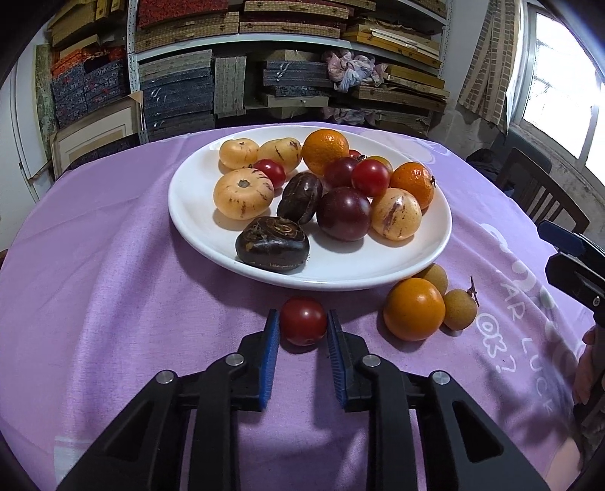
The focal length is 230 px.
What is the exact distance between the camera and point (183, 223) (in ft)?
0.448

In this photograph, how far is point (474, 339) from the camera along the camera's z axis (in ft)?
0.440

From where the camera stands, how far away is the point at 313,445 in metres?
0.090

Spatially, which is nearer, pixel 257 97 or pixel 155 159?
pixel 155 159

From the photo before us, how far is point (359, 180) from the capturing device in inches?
6.48

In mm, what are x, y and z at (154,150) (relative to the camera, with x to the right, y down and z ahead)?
(-264, -187, 317)

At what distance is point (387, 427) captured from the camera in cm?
5.0

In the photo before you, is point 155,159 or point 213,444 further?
point 155,159

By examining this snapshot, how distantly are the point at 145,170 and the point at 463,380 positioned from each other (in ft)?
1.407

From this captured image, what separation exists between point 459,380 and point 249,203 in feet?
0.640

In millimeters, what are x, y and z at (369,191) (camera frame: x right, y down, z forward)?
(50, -50, 167)

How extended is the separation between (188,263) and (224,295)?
0.043m

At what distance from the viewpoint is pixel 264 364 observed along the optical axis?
8.1cm

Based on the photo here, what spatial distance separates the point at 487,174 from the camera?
795mm

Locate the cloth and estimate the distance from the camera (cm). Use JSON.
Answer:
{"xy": [112, 264], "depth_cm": 11.9}

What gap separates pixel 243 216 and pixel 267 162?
6.3 centimetres

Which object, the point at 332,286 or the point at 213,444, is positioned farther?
the point at 332,286

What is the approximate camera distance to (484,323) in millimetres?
143

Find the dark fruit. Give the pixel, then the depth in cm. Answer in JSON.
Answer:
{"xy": [272, 243], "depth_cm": 13.3}
